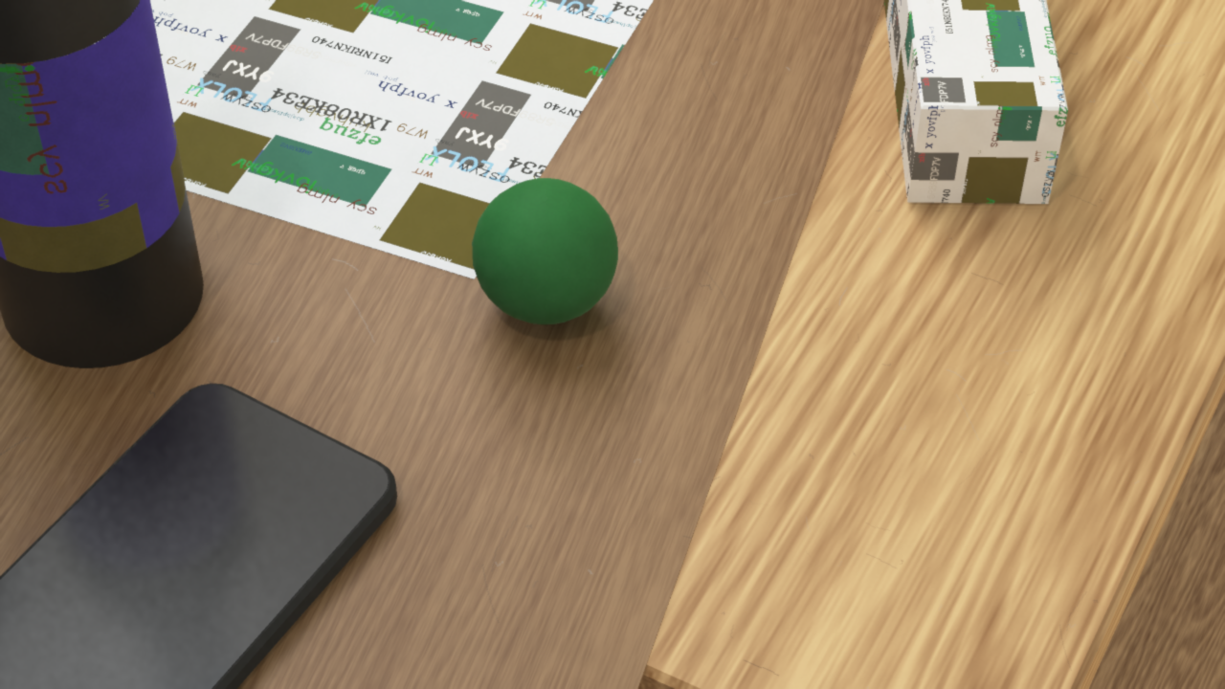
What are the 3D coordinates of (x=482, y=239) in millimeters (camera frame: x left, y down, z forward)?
(37, -30, 623)

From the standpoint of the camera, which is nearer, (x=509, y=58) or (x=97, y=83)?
(x=97, y=83)

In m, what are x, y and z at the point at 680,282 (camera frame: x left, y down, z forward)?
(-0.021, -0.019, 0.657)

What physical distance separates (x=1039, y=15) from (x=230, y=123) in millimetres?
261

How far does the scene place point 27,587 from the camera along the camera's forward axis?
569mm

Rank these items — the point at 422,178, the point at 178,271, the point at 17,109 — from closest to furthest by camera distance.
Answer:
1. the point at 17,109
2. the point at 178,271
3. the point at 422,178

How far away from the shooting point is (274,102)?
0.71 metres

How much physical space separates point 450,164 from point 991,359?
182 millimetres

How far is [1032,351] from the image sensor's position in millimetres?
639

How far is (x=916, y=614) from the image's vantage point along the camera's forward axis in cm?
57.6

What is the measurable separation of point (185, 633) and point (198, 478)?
5.1 cm

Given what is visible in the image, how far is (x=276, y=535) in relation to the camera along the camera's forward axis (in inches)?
22.87

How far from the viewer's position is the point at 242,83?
0.72m

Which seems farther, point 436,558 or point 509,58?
point 509,58

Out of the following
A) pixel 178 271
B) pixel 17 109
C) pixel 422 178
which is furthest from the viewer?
pixel 422 178

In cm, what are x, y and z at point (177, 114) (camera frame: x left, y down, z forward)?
(14.1, -7.5, 70.7)

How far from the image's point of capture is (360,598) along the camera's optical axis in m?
0.58

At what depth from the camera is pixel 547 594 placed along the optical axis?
57.8cm

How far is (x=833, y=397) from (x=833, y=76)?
0.14 m

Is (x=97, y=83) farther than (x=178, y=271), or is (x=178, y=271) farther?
(x=178, y=271)

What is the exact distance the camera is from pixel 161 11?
742mm

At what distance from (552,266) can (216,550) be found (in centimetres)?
12.3

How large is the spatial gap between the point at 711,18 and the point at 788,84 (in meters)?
0.04
